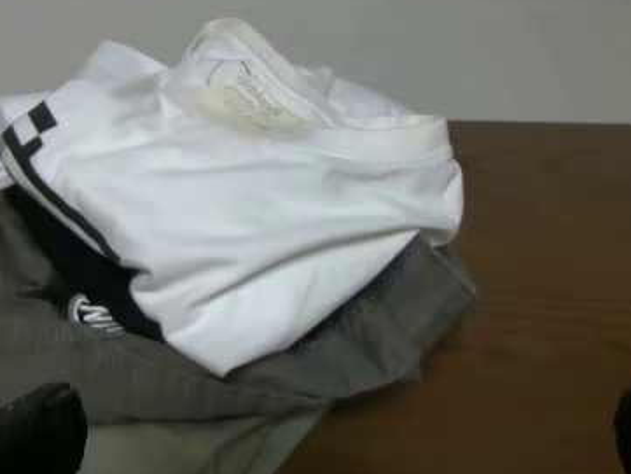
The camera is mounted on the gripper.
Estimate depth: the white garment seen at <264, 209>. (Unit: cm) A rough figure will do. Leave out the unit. 26
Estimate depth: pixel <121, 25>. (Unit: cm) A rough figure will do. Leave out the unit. 55
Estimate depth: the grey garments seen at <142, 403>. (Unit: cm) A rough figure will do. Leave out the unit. 24
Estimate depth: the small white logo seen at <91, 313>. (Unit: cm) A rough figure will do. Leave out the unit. 26
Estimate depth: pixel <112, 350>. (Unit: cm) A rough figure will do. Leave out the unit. 25
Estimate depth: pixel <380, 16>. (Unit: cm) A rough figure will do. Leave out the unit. 55
